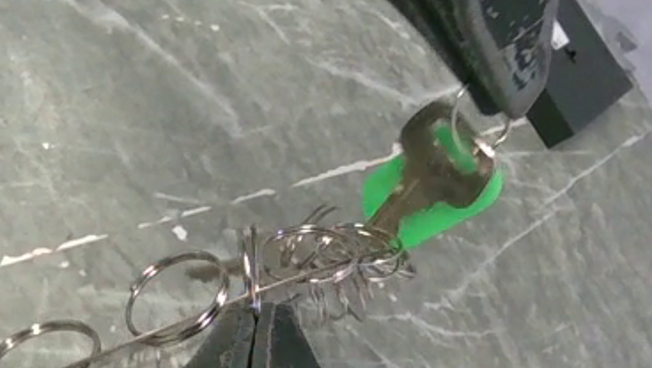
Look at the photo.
<question>For this image, determine the depth of the surface at x=564, y=259. Report lengths in cm.</question>
<answer>About 52.9cm.</answer>
<question>For this image, determine the depth of the surface at x=20, y=191. Report lengths in cm.</question>
<answer>About 34.6cm.</answer>
<question>For this image, determine the depth of the surface at x=236, y=167. Report lengths in cm.</question>
<answer>About 41.4cm.</answer>
<question>For this image, determine the depth of the surface at x=603, y=32. Report lengths in cm.</question>
<answer>About 65.4cm.</answer>
